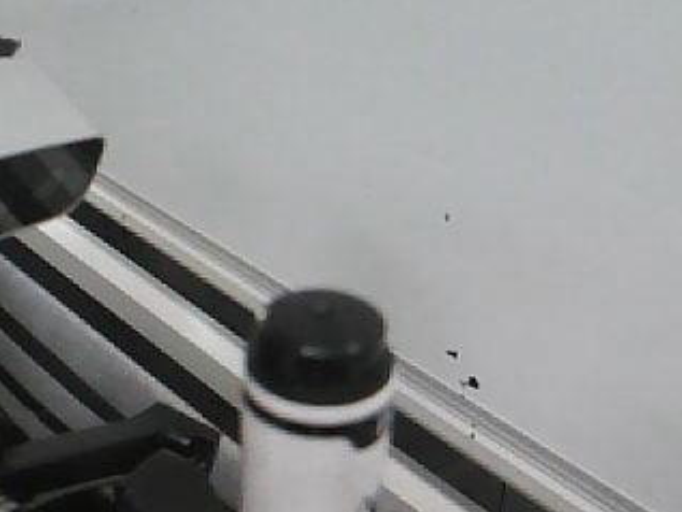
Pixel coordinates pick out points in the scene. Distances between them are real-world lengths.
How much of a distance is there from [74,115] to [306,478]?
4.25 inches

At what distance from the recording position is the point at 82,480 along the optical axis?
0.200 metres

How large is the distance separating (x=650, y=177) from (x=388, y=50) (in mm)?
98

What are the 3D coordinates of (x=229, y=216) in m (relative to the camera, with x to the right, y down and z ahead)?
(-0.046, -0.016, 0.431)

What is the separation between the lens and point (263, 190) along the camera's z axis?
0.407m

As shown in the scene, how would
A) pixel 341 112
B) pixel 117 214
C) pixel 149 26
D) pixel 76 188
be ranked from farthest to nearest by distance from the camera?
pixel 117 214
pixel 149 26
pixel 341 112
pixel 76 188

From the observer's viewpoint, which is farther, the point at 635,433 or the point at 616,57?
the point at 635,433

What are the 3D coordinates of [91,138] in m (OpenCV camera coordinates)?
(-0.044, -0.021, 0.188)

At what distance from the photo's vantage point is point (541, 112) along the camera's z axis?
29.6cm

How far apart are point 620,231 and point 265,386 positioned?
206mm

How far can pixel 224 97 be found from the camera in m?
0.410

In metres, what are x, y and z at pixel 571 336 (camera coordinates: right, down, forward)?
(0.067, 0.024, 0.310)

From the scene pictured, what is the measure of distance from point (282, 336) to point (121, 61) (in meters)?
0.385

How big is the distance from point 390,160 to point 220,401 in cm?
18.9

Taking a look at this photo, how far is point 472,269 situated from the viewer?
1.092 ft

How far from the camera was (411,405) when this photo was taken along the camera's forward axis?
0.368m

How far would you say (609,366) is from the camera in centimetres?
30.2

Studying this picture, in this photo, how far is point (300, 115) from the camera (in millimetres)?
377

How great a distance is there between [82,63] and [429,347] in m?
0.232

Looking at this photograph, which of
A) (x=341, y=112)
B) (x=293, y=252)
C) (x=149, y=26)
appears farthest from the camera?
(x=149, y=26)

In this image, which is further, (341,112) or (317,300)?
(341,112)

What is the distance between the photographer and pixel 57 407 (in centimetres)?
61.8

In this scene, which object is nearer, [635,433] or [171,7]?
[635,433]
